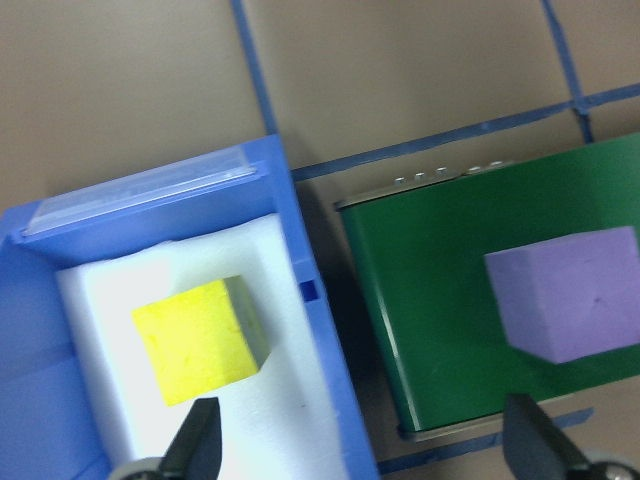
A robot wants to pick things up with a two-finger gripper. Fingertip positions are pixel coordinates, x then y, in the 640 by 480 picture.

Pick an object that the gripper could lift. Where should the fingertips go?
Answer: [[193, 404], [223, 267]]

